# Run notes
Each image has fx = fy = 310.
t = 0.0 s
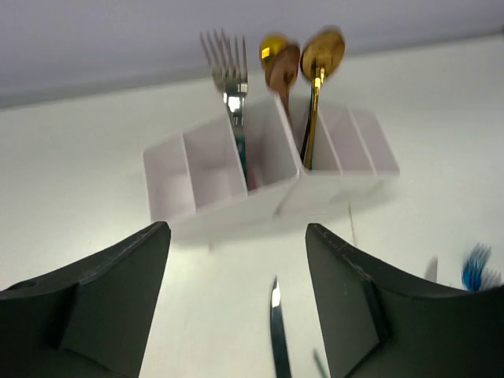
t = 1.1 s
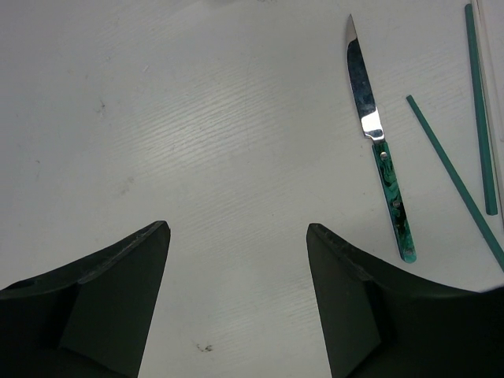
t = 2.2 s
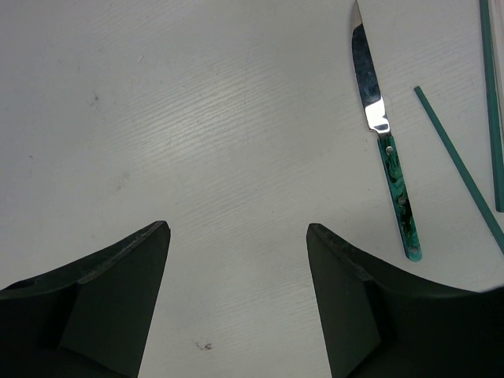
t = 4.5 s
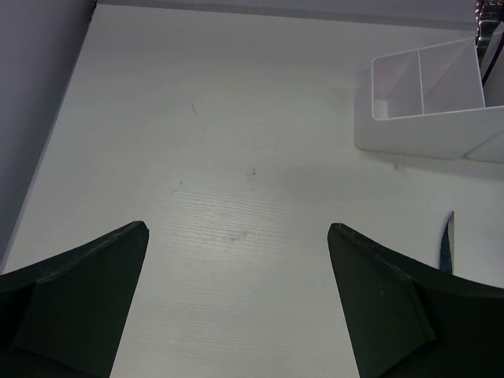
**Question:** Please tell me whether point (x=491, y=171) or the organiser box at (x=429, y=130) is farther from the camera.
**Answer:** Point (x=491, y=171)

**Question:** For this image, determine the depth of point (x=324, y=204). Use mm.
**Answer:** 390 mm

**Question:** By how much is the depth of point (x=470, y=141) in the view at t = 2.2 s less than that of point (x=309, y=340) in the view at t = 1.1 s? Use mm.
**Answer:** 41 mm

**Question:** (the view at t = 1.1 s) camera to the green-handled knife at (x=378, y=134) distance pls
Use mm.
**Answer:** 286 mm

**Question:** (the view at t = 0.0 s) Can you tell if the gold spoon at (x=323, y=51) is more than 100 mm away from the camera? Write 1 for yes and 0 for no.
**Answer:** 1

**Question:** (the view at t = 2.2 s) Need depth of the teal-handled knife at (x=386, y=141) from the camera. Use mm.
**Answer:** 273 mm

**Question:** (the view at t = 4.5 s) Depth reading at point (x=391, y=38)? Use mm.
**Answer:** 488 mm

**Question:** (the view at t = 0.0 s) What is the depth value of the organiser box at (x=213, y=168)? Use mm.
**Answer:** 398 mm

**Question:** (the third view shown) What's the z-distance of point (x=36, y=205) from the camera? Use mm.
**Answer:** 324 mm

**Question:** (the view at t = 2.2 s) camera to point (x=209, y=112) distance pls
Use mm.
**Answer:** 292 mm

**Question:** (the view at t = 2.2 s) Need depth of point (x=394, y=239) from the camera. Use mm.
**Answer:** 282 mm

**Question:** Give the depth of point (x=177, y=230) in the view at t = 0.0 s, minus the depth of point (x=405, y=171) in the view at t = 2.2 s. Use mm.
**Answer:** 90 mm

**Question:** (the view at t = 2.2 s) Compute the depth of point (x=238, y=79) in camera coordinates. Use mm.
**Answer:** 285 mm

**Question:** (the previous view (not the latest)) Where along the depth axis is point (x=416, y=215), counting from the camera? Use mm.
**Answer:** 277 mm

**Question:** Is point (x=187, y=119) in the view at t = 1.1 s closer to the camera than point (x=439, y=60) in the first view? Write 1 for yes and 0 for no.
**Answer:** 1

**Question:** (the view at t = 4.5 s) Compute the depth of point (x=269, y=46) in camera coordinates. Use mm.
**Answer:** 483 mm

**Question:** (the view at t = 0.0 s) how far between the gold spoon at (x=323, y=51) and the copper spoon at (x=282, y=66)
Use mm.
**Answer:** 44 mm

